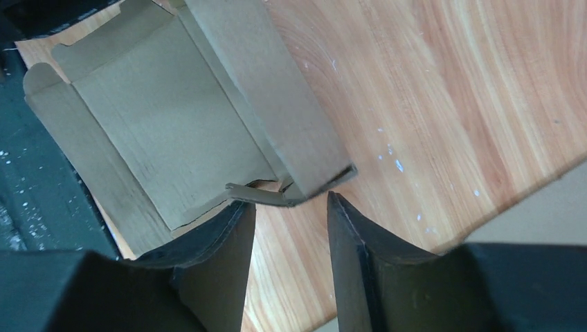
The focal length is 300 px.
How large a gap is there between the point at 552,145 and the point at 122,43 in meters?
0.281

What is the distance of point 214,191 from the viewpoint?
199 mm

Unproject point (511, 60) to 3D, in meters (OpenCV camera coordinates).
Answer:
(0.139, -0.065, 0.184)

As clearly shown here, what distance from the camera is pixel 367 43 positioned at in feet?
0.626

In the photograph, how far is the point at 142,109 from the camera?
0.626 ft

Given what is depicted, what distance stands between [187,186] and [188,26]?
102 millimetres

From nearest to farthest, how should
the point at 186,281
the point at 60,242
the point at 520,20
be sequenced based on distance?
the point at 186,281, the point at 520,20, the point at 60,242

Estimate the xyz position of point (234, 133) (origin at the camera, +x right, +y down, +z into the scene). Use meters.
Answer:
(-0.037, -0.020, 0.194)

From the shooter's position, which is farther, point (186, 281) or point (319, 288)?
point (319, 288)

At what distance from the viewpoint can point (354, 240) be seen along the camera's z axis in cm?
8.5

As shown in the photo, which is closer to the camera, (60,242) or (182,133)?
(182,133)

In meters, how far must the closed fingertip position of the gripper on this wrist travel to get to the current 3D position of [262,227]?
0.069

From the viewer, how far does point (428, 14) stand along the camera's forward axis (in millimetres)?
185

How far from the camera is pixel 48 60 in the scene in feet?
0.692

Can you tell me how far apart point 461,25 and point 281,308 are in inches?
8.88

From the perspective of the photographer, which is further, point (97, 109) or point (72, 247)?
point (72, 247)

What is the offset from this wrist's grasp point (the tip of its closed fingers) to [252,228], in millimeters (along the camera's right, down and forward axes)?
(-13, 13, -5)

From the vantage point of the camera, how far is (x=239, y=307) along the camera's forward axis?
0.111 metres

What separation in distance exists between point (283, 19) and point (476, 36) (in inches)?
4.83

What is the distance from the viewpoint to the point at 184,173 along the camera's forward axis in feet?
0.647

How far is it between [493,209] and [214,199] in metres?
0.186

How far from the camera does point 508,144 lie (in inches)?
7.47

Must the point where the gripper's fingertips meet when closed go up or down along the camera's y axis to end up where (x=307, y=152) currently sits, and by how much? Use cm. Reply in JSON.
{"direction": "up", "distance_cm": 2.2}

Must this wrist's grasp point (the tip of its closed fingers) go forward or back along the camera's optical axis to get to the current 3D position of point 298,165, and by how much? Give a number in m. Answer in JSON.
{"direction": "back", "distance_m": 0.050}

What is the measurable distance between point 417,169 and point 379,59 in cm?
7.6

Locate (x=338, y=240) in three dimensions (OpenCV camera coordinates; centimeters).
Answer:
(1.8, 2.8, 11.0)

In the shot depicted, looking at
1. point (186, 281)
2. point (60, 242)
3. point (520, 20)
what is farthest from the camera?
point (60, 242)
